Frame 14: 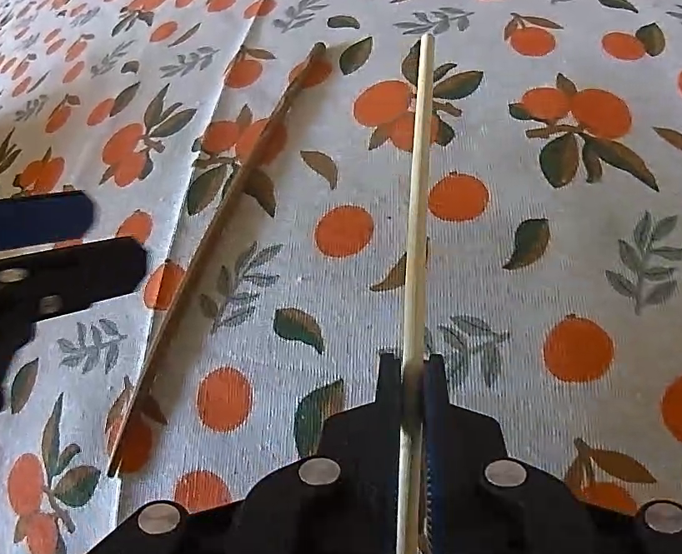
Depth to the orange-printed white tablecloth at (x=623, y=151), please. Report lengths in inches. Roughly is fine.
6
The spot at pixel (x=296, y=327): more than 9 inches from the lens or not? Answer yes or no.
No.
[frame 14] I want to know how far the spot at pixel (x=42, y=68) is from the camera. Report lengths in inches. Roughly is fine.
13
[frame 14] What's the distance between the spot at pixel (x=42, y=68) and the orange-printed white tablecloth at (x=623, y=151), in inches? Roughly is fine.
16
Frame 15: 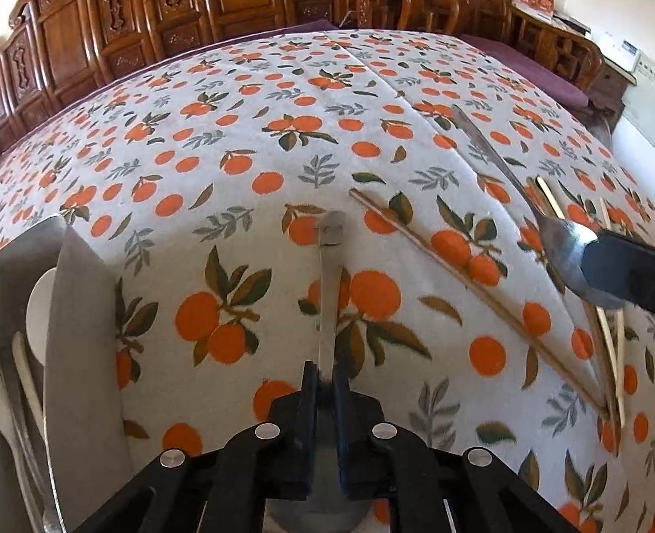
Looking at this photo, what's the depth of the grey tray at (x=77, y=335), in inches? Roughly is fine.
4
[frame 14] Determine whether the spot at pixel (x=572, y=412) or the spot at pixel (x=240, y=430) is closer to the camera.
spot at pixel (x=572, y=412)
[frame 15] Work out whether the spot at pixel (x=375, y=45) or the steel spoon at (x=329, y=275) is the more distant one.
spot at pixel (x=375, y=45)
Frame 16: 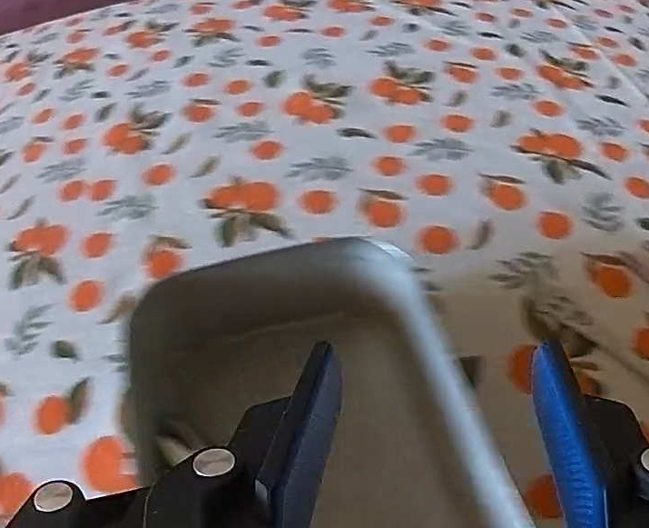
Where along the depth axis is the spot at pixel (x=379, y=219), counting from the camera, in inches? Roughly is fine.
13
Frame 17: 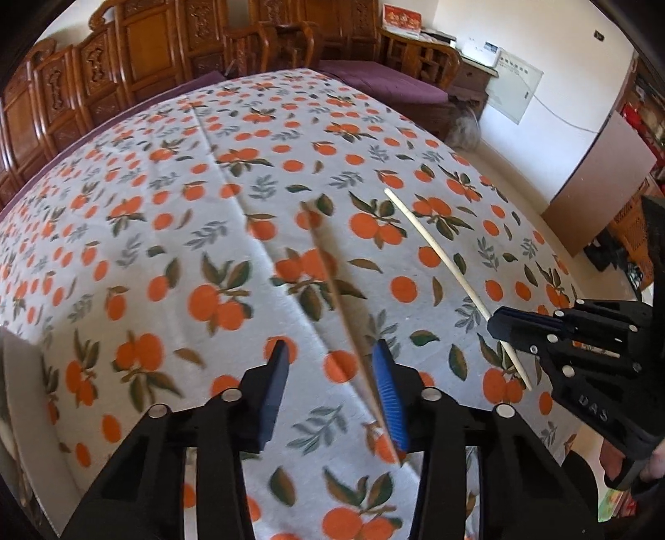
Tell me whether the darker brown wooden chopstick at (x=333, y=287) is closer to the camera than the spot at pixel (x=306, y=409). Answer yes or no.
No.
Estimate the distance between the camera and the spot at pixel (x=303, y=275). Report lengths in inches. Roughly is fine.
7
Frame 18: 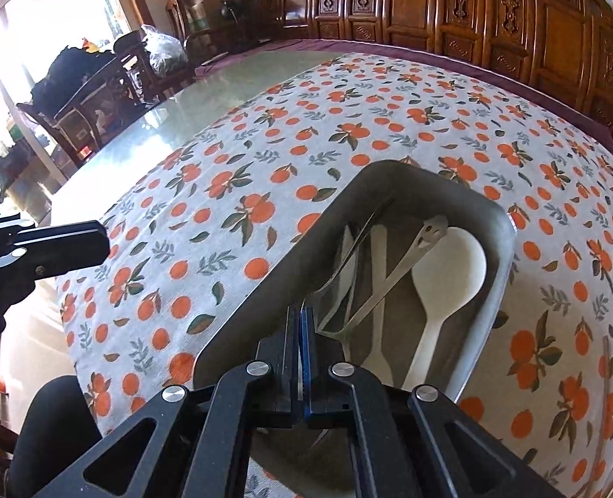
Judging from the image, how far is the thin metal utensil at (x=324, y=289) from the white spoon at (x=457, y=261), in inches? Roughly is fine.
4
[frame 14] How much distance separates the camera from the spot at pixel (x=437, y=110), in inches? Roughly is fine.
8
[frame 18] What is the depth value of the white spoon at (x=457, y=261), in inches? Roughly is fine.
6
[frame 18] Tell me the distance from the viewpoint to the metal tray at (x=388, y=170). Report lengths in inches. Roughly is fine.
8
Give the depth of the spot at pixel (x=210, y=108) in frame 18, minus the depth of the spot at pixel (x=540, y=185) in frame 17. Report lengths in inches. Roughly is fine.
-24
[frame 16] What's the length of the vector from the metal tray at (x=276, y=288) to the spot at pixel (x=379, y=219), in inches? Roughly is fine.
4
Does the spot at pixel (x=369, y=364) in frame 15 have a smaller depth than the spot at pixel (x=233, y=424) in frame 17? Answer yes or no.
No.
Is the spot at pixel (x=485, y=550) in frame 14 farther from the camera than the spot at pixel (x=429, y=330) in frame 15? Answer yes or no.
No.
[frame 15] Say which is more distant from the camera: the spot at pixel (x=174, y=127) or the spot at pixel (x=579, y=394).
spot at pixel (x=174, y=127)
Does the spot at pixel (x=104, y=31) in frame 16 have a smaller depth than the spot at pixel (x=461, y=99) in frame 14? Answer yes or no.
No.
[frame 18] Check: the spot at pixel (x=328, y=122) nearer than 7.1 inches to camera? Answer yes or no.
No.
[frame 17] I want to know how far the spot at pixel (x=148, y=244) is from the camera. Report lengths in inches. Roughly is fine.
7
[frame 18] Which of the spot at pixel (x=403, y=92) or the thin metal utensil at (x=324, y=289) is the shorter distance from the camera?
thin metal utensil at (x=324, y=289)
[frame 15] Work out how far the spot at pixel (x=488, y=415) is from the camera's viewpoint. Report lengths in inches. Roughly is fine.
4
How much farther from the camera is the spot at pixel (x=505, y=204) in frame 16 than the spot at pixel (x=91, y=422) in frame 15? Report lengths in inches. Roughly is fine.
9
